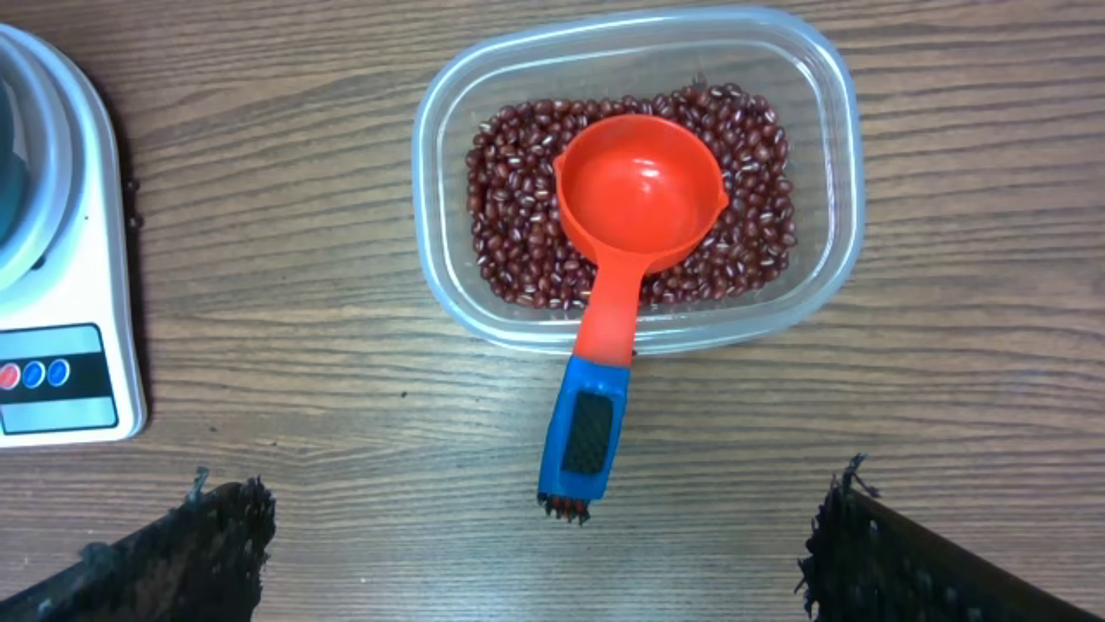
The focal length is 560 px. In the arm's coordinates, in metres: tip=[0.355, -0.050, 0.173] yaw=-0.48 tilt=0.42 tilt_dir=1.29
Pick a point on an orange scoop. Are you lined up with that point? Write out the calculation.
Orange scoop: at (637, 182)
Spot straight below the gripper: (574, 411)
Offset right in the image: about 0.023 m
Offset up in the image: about 0.085 m
Image right, in the arm's axes = (cos(yaw), sin(yaw)) = (cos(-0.48), sin(-0.48)) = (0.887, -0.462)
Image up, in the arm's axes = (-sin(yaw), cos(yaw)) = (0.462, 0.887)
Move = offset right * image right + offset up * image up = 0.023 * (0.887, -0.462) + 0.085 * (0.462, 0.887) = (0.060, 0.065) m
New position = tip + move = (0.355, -0.050) + (0.060, 0.065) = (0.415, 0.015) m
Distance to move = sqrt(0.060^2 + 0.065^2) = 0.088 m
Lined up (within 0.02 m)? 0.088 >= 0.02, so no
